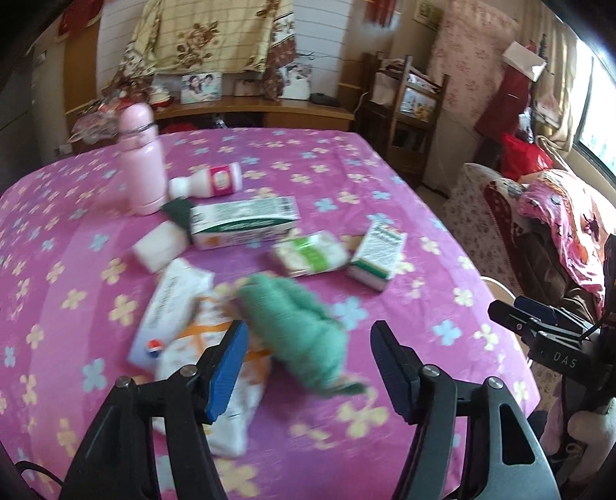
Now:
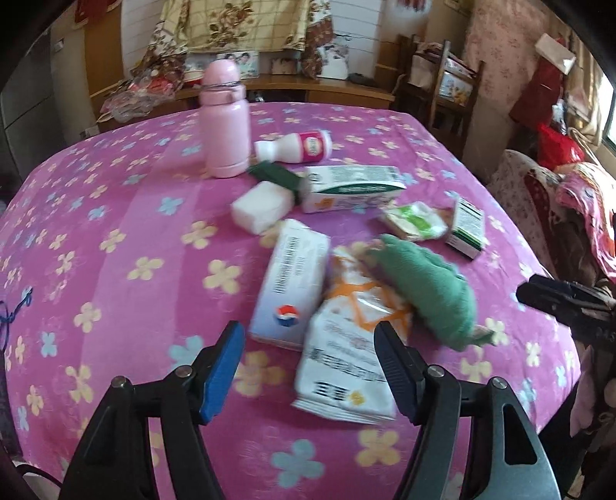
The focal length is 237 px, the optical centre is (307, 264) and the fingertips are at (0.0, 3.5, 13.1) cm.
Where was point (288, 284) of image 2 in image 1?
[160, 321]
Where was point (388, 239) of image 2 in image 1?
[256, 279]
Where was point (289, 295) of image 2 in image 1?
[159, 331]
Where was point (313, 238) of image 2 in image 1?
[192, 277]
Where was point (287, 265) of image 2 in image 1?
[163, 303]
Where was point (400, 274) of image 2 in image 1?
[254, 317]
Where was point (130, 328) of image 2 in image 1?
[60, 348]
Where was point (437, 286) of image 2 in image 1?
[285, 332]
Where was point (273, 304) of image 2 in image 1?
[146, 338]
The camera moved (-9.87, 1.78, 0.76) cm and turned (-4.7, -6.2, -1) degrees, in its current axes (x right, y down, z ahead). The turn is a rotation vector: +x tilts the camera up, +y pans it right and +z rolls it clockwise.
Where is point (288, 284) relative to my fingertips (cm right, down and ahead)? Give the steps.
In image 1: (160, 321)
Lens distortion: too large to triangulate
Estimated depth: about 19.0 cm
Right of the camera = (x - centre x) * depth / focal length = (288 - 307) * 19.0 / 237 = -1.5 cm
Down from the camera = (y - centre y) * depth / focal length = (284 - 264) * 19.0 / 237 = 1.6 cm
Offset = (right, down, depth) - fingertips = (-1.5, 1.6, 19.0) - (0.0, 3.5, 13.1) = (-1.5, -1.9, 5.9) cm
Between the fingers? no
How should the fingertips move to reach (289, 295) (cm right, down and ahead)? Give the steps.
In image 1: (159, 331)
Lens distortion: too large to triangulate
Estimated depth: about 18.4 cm
Right of the camera = (x - centre x) * depth / focal length = (289 - 307) * 18.4 / 237 = -1.4 cm
Down from the camera = (y - centre y) * depth / focal length = (295 - 264) * 18.4 / 237 = 2.4 cm
Offset = (right, down, depth) - fingertips = (-1.4, 2.4, 18.4) - (0.0, 3.5, 13.1) = (-1.4, -1.1, 5.3) cm
Between the fingers? no
